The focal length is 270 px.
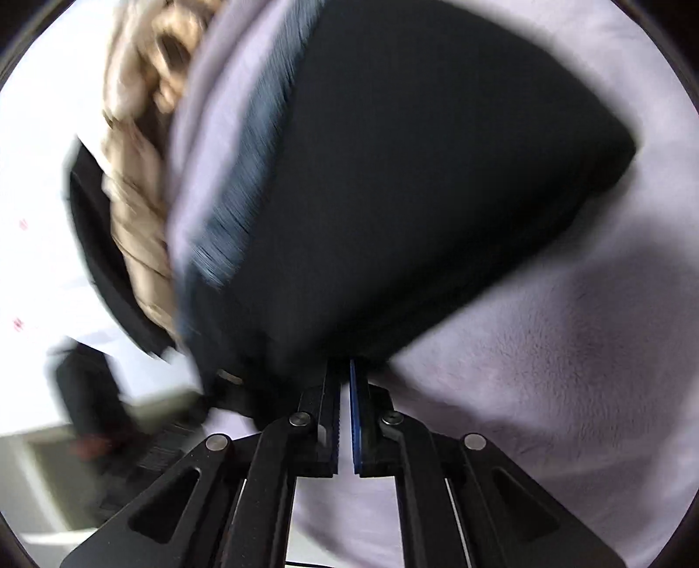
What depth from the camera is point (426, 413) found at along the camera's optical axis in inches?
4.69

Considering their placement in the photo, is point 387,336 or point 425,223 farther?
point 387,336

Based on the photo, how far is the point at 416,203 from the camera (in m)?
0.091

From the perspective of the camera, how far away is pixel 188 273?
239 millimetres

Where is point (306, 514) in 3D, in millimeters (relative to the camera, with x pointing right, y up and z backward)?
(-39, -232, -215)

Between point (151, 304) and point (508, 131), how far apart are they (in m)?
0.562

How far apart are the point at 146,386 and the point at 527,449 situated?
1.543 meters

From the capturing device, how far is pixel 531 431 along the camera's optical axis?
8.1 cm

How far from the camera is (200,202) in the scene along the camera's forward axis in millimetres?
250

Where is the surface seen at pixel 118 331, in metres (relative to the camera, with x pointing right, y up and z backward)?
(-1.251, -0.191, -1.097)

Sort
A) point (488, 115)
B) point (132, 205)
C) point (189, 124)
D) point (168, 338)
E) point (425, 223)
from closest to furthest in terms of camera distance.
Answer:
point (488, 115) → point (425, 223) → point (189, 124) → point (132, 205) → point (168, 338)

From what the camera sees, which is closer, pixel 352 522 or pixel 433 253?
pixel 433 253

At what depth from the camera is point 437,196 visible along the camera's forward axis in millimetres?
85

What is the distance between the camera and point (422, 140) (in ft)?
0.264

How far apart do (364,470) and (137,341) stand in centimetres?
70.3

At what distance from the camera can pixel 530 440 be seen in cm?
8.2

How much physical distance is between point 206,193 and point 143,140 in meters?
0.279

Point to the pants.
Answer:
(415, 174)
